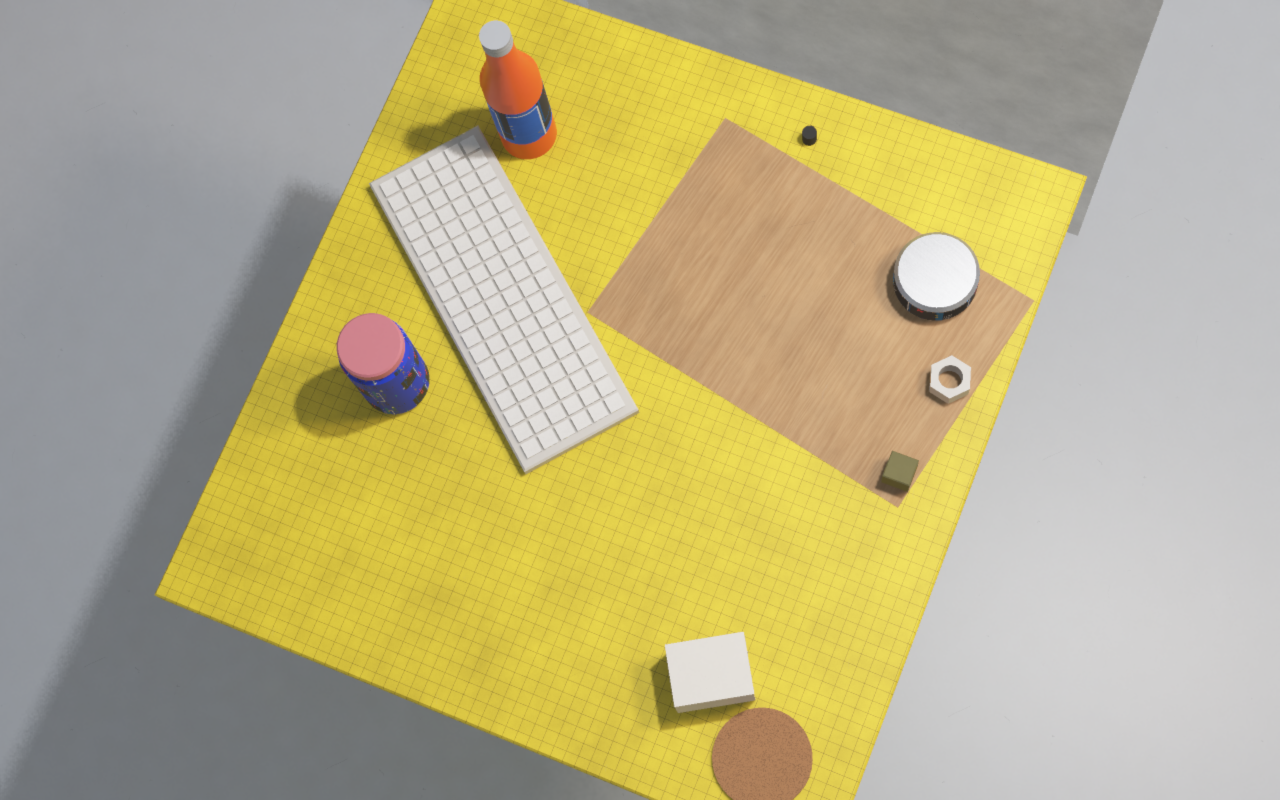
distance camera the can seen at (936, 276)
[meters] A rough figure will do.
It's about 2.0 m away.

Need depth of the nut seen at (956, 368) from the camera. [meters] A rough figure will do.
About 2.0 m.

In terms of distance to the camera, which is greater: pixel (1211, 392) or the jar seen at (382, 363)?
Pixel (1211, 392) is the more distant one.

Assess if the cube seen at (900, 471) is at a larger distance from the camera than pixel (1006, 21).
No

